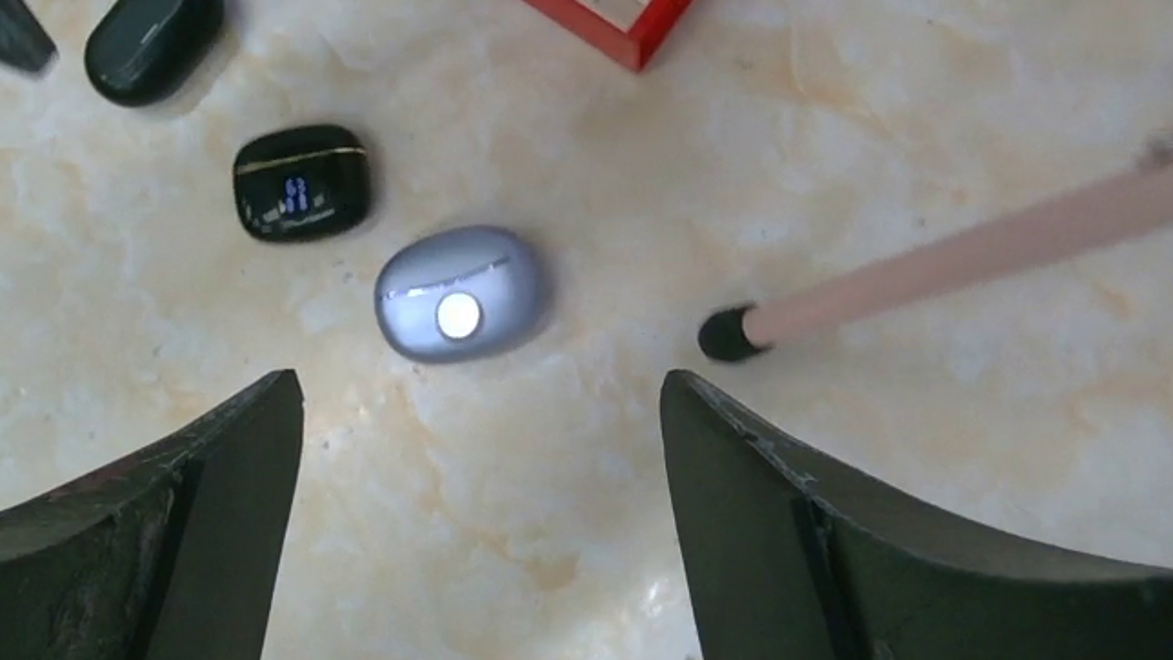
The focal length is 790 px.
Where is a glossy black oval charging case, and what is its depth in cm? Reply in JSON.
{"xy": [157, 31], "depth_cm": 31.3}
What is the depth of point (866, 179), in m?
0.287
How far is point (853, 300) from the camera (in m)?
0.220
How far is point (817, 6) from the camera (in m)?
0.295
